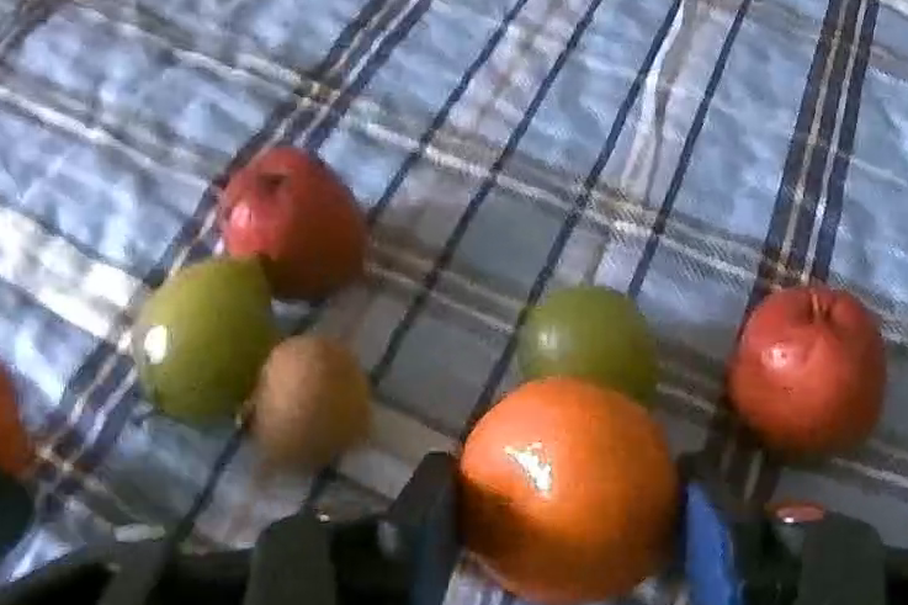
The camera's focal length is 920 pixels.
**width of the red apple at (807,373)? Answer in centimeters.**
3.1 cm

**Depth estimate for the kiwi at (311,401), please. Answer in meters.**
0.158 m

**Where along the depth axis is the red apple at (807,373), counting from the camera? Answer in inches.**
6.5 in

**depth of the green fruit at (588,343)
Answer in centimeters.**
16.9 cm

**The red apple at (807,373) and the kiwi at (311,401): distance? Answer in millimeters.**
90 mm

